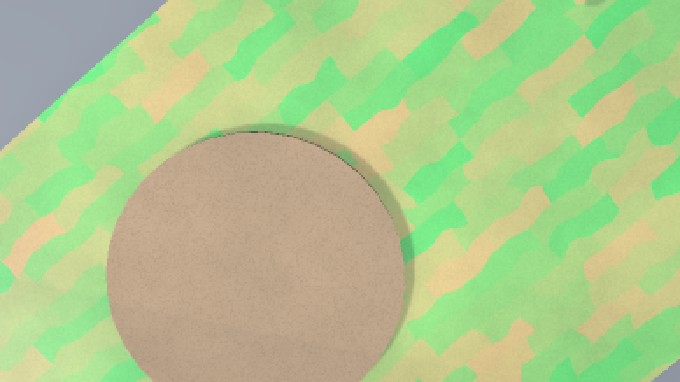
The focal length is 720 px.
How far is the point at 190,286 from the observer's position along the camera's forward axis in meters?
0.255

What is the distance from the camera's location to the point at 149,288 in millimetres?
255

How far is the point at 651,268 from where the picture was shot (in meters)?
0.258

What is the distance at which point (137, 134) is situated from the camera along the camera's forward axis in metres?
0.250

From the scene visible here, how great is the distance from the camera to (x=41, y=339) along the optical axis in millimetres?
263

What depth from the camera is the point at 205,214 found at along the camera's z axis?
0.251 m

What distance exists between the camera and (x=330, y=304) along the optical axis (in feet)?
0.841

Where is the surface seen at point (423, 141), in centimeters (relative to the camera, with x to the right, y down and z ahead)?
(2.9, -1.7, 25.0)

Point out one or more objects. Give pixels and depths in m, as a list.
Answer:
- coaster (255, 275): 0.254 m

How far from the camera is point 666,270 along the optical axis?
258 mm
